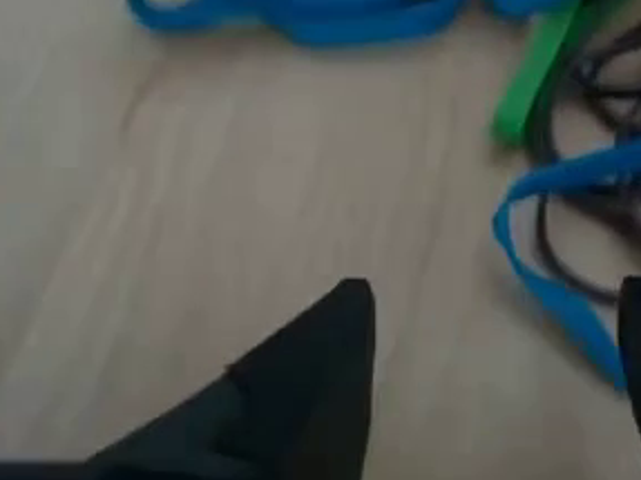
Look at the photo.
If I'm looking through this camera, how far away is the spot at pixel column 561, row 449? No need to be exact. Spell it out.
Twelve centimetres.
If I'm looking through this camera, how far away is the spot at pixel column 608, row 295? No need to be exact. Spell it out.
Thirteen centimetres.
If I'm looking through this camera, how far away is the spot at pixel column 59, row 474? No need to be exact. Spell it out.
Four centimetres.
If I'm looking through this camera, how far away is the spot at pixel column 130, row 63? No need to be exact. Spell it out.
Sixteen centimetres.
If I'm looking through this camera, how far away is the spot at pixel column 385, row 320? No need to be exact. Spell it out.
Fourteen centimetres.
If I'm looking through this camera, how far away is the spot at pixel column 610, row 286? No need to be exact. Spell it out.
Thirteen centimetres.
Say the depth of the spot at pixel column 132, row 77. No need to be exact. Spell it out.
Sixteen centimetres.
